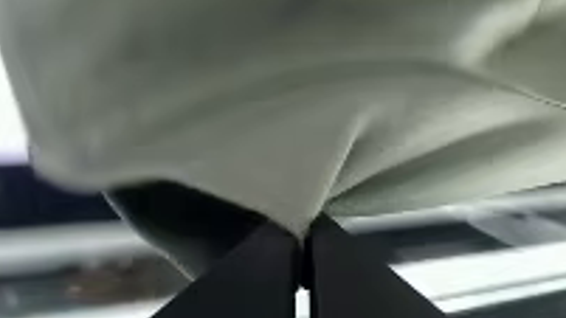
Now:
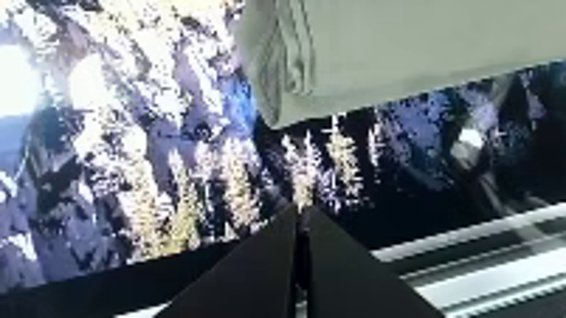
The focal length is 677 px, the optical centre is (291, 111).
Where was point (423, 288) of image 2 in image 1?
[493, 263]
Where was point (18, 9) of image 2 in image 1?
out of view
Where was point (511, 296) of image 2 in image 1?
[562, 286]
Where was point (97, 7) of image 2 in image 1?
out of view
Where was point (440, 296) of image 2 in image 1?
[503, 276]
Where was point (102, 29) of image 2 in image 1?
out of view
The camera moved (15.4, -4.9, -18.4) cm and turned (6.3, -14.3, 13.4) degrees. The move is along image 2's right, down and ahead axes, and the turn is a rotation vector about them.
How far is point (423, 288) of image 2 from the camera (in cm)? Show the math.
Match in image 1: (493, 263)
Lens distortion: small
Without the rotation = (493, 263) rotated by (-6.3, 14.3, -13.4) degrees = (751, 286)
Parallax in x = 751 - 423 = 328 px
Pixels from centre = 751 - 291 = 460 px
Depth = (focal length * move right - pixels from centre * move ahead) / parallax = (677 * 15.4 - 460 * (-18.4)) / 328 = (10425.8 - (-8464)) / 328 = 18889.8 / 328 = 57.6 cm
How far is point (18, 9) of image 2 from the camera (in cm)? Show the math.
Match in image 1: out of view, so can't triangulate
Depth by eye: about 42.3 cm
